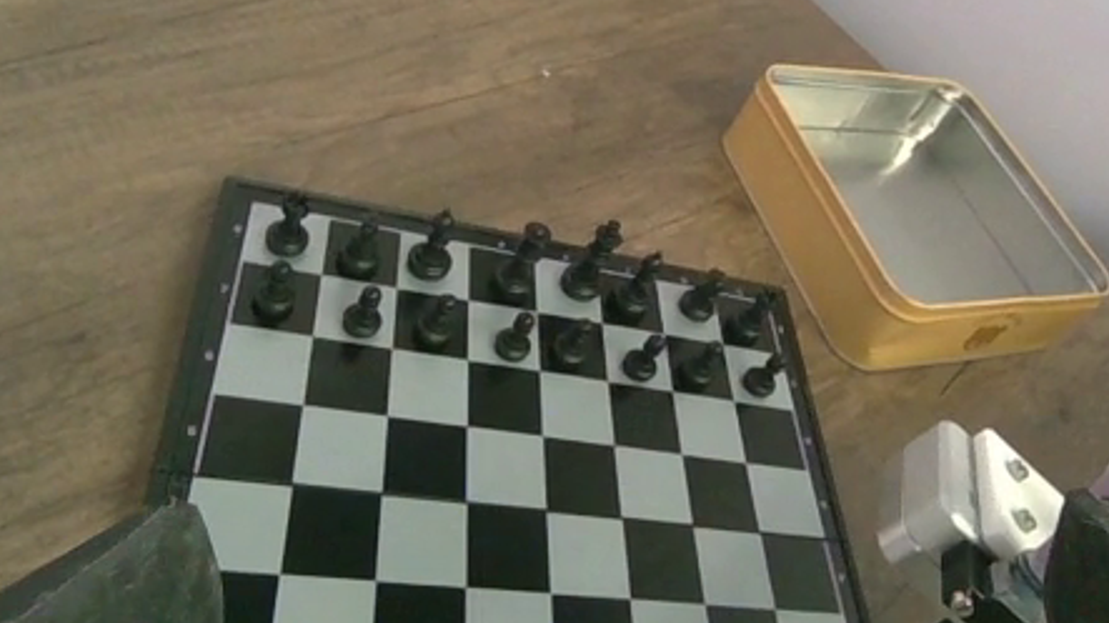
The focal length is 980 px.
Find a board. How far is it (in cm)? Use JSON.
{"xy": [531, 576], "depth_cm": 35.6}
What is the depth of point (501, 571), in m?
0.35
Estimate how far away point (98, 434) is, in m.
0.34
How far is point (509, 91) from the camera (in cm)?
56.8
